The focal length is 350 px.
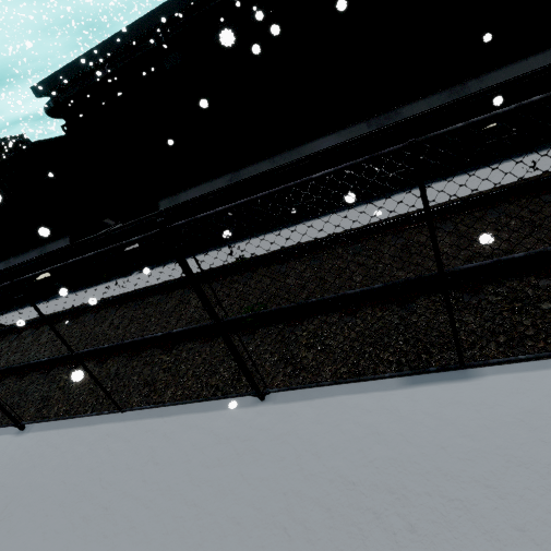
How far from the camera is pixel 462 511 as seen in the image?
2.28m

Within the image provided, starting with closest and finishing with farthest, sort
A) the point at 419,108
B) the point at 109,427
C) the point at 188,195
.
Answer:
the point at 109,427 < the point at 419,108 < the point at 188,195

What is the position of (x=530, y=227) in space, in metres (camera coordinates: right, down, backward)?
(3.37, -0.63, -4.43)

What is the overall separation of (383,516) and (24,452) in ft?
16.8

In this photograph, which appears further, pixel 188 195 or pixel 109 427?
pixel 188 195

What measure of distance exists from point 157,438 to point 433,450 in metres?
3.09

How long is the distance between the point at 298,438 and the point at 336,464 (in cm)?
50

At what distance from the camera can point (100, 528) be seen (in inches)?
147

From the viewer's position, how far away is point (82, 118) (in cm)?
854

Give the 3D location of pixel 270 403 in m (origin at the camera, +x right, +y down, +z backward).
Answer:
(-0.05, 1.40, -3.83)

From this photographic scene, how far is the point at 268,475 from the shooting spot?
3328mm

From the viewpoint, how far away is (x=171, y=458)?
3.93 m

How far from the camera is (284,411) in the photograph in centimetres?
367

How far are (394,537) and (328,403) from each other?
1.24 m

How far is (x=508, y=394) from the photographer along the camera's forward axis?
9.00 ft

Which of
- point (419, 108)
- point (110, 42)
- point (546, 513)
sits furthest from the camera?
point (110, 42)

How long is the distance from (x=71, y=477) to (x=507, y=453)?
4807 millimetres

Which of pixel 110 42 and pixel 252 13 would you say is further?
pixel 110 42

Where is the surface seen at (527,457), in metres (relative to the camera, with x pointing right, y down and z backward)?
(1.73, 1.25, -2.30)

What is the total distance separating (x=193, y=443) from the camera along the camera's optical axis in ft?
12.9

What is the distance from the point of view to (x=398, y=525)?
2.44 meters

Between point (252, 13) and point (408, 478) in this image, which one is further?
point (252, 13)

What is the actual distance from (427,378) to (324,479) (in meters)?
1.31
